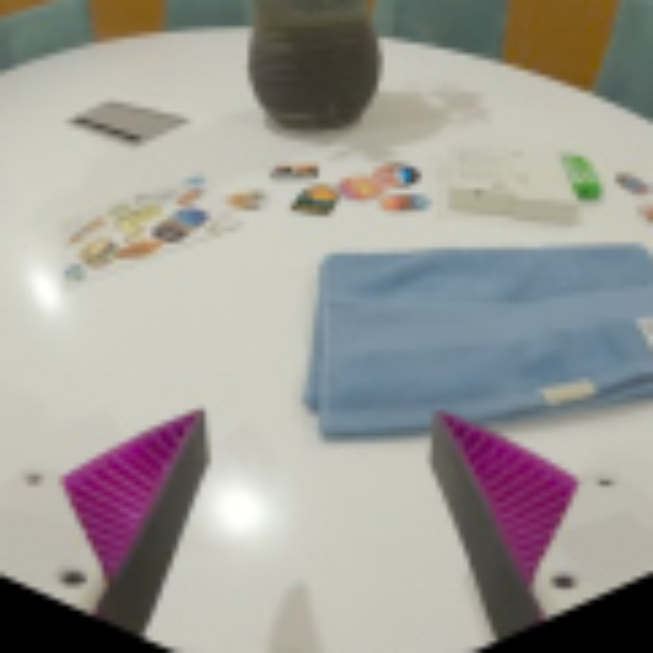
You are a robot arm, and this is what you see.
Of the spot at (472, 143) and the light blue towel near (509, 331), the one farther from the camera is the spot at (472, 143).
Looking through the camera, the spot at (186, 180) is about 0.587 meters away.
Seen from the camera, the spot at (385, 439) lies at a depth of 0.321 meters.
Of the two, the spot at (342, 180) and the spot at (8, 531), the one nearest the camera is the spot at (8, 531).
The direct distance between the light blue towel near (509, 331) and the spot at (315, 364) works out to 0.153 meters.
The range from the camera to the spot at (315, 364) is 0.357 meters.
